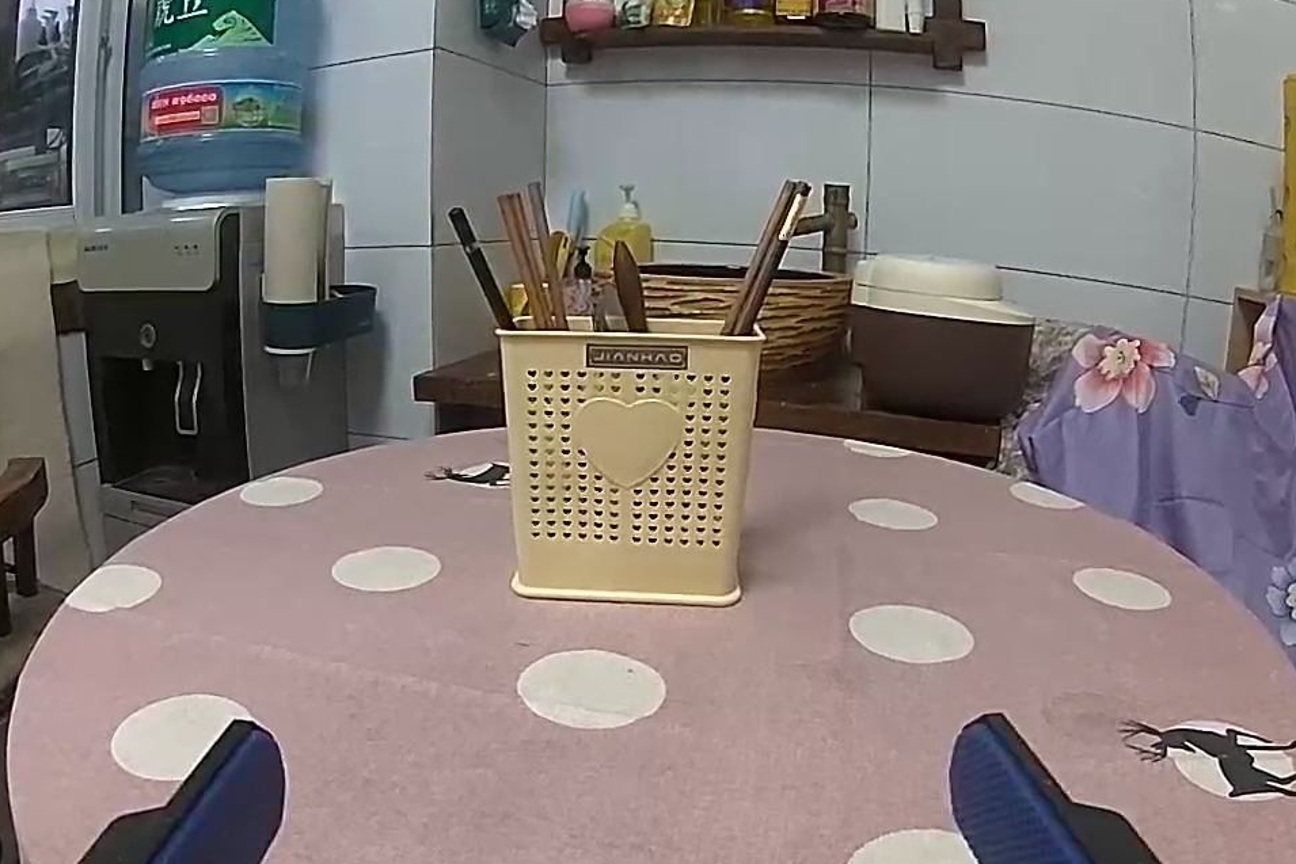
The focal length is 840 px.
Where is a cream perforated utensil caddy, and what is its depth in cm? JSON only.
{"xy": [627, 427], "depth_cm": 44.8}
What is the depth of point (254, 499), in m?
0.64
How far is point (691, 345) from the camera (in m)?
0.43
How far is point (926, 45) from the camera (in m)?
1.17
